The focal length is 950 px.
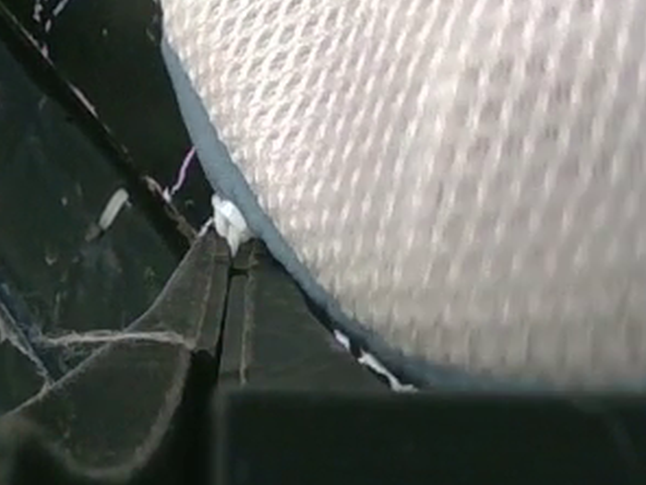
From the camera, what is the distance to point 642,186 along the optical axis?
9.9 centimetres

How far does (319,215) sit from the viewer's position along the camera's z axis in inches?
4.91

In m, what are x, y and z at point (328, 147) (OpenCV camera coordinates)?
(0.001, -0.013, 0.124)

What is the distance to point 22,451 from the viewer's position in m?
0.037

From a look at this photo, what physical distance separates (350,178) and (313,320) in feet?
0.074

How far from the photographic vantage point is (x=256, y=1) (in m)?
0.133

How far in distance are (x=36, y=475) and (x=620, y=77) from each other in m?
0.079

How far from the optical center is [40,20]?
304 millimetres

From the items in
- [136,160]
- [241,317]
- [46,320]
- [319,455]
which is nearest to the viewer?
[319,455]

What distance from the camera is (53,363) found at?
30.0cm

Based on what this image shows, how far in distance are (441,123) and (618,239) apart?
2.5cm

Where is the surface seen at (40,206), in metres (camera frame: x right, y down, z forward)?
(-0.093, -0.012, 0.307)

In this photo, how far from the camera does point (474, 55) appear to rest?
0.110 meters

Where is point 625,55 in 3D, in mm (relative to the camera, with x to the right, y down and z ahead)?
(32, -20, 100)

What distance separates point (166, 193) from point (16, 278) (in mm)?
75

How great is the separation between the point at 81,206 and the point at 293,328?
20.8 centimetres

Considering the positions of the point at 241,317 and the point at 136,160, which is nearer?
the point at 241,317

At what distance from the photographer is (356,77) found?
0.398 ft

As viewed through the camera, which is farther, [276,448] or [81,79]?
[81,79]

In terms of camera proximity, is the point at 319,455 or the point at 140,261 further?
the point at 140,261

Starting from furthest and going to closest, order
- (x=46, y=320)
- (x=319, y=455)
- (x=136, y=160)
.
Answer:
(x=46, y=320)
(x=136, y=160)
(x=319, y=455)

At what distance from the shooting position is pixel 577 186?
0.103 m
